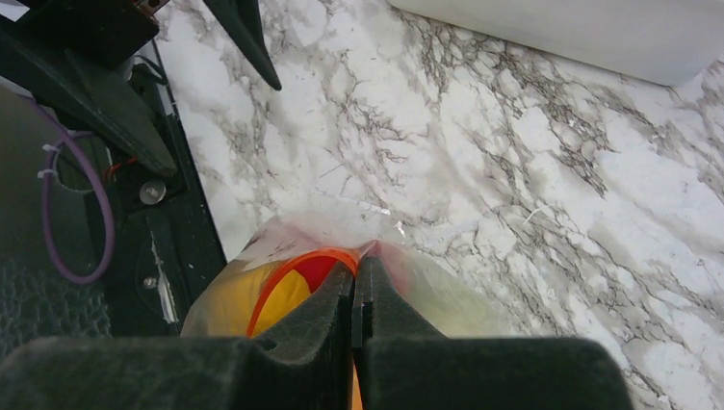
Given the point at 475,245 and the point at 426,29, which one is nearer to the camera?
the point at 475,245

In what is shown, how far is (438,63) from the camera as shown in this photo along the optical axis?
0.50 meters

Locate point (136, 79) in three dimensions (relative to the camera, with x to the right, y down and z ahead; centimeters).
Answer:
(-28.0, -15.6, 52.8)

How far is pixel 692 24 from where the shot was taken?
35.9cm

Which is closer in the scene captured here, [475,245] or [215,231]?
[475,245]

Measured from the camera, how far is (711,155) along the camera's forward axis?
0.42 m

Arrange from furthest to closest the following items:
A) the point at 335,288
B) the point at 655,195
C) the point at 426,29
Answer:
the point at 426,29
the point at 655,195
the point at 335,288

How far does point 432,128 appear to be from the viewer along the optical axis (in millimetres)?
465

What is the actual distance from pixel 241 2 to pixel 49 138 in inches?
16.93

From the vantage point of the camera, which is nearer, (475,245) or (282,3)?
(475,245)

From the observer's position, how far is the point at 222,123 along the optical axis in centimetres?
50.0

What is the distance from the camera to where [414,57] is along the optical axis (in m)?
0.51

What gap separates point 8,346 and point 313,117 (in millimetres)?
388

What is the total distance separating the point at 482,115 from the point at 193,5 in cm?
42.1

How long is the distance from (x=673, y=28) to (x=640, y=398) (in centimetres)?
33.5

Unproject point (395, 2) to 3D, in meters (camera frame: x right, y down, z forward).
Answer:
(0.042, -0.253, 0.520)

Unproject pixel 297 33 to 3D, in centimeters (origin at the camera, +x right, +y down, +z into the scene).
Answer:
(-8.3, -22.1, 54.1)

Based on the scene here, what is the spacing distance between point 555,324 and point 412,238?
0.16 m

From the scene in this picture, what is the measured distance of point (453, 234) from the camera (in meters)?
0.42

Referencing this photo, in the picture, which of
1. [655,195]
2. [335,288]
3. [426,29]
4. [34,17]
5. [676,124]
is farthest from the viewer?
[426,29]

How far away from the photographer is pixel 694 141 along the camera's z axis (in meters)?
0.42

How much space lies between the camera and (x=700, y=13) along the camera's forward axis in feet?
1.14

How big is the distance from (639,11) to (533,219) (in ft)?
0.70
